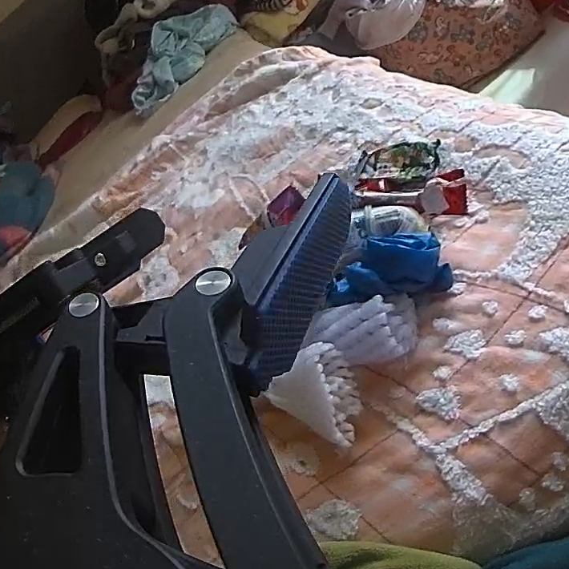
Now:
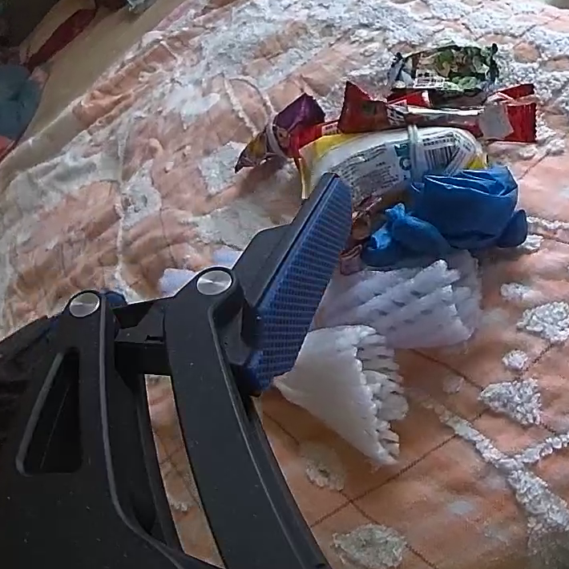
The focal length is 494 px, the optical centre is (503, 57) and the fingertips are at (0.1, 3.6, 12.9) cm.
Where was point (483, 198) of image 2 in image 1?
[408, 251]
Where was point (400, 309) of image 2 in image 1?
[351, 331]
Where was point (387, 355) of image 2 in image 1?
[344, 366]
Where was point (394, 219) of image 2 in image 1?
[350, 271]
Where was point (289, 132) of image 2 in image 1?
[280, 216]
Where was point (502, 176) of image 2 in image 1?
[425, 237]
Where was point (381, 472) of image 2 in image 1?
[344, 458]
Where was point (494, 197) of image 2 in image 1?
[417, 251]
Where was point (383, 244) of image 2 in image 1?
[342, 289]
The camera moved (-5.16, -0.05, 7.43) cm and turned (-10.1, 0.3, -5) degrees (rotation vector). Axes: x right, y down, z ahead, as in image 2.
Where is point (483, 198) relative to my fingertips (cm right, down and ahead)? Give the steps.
In image 1: (408, 251)
Lens distortion: too large to triangulate
Estimated depth ≈ 19.3 cm
Right of the camera = (x − centre x) × depth ÷ focal length = (483 − 503) × 19.3 ÷ 494 = -0.8 cm
Down from the camera = (y − centre y) × depth ÷ focal length = (198 − 57) × 19.3 ÷ 494 = 5.5 cm
Offset = (right, down, depth) − fingertips = (-0.8, 5.5, 19.3) − (0.1, 3.6, 12.9) = (-0.9, 1.9, 6.4) cm
Between the fingers? no
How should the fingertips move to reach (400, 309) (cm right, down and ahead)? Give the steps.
In image 1: (351, 331)
Lens distortion: too large to triangulate
Estimated depth ≈ 16.4 cm
Right of the camera ≈ -3.9 cm
Down from the camera ≈ 9.4 cm
Offset = (right, down, depth) − fingertips = (-3.9, 9.4, 16.4) − (0.1, 3.6, 12.9) = (-4.0, 5.8, 3.5) cm
Between the fingers? no
